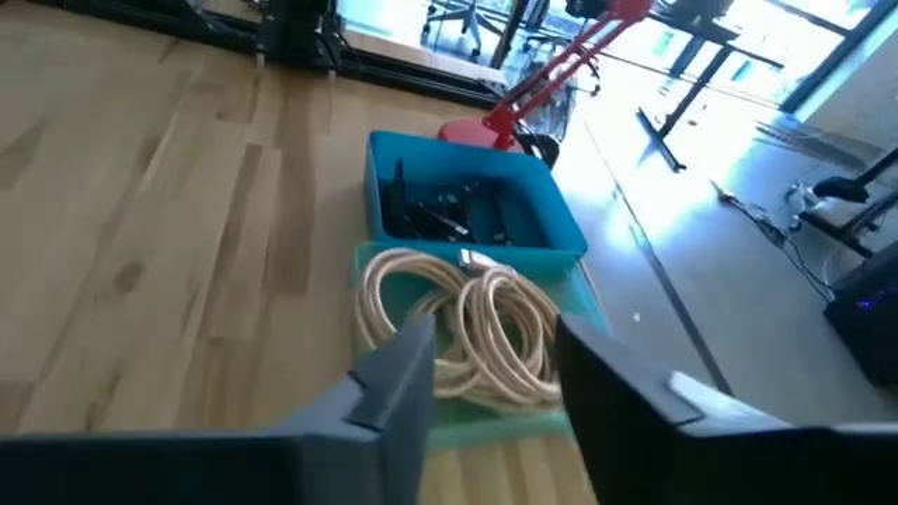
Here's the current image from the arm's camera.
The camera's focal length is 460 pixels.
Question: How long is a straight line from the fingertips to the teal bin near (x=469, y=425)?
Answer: 33 cm.

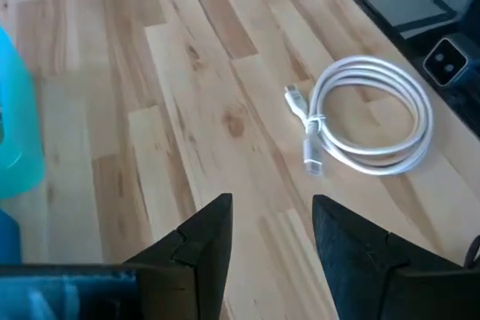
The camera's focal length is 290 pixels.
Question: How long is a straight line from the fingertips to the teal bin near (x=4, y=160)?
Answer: 24 cm.

